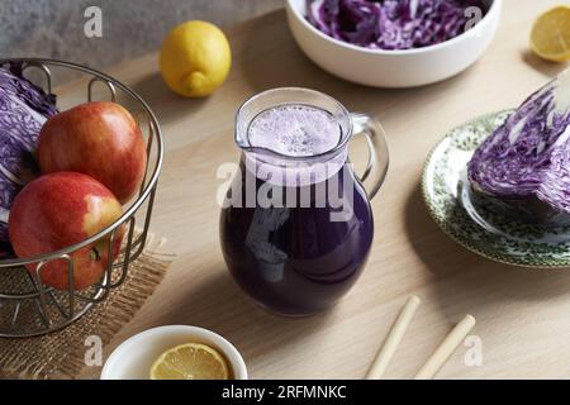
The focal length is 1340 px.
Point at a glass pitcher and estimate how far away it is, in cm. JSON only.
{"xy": [299, 201], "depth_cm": 97.7}
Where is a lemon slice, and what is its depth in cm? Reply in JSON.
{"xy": [190, 363], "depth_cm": 97.6}
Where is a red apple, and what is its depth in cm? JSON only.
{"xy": [65, 225], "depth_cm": 99.4}
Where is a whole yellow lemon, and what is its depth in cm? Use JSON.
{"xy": [195, 58], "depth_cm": 123.9}
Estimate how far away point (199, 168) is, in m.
1.197
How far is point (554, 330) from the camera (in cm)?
105.2
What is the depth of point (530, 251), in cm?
108.8
